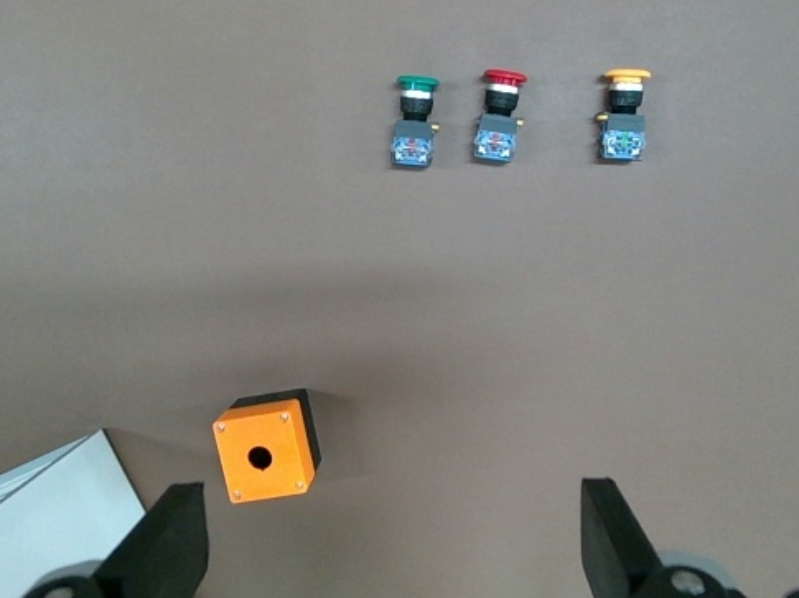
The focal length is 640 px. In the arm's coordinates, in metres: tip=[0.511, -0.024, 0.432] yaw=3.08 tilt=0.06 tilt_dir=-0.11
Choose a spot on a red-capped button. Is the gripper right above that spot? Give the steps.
Red-capped button: at (499, 76)
Where the gripper would land: (449, 270)
Gap right in the picture ≈ 0.045 m
Gap up in the picture ≈ 0.172 m
Picture right, in the arm's axes = (cos(yaw), sin(yaw)) = (cos(3.08), sin(3.08)) = (-0.998, 0.062)
Picture up, in the arm's axes = (-sin(yaw), cos(yaw)) = (-0.062, -0.998)
Move = gap right × picture right + gap up × picture up = 0.045 × (-0.998, 0.062) + 0.172 × (-0.062, -0.998) = (-0.056, -0.169) m
New position = tip + move = (0.511, -0.024) + (-0.056, -0.169) = (0.455, -0.193) m
Distance to move = √((-0.056)² + (-0.169)²) = 0.178 m
Lined up (within 0.02 m)? 0.178 ≥ 0.02, so no
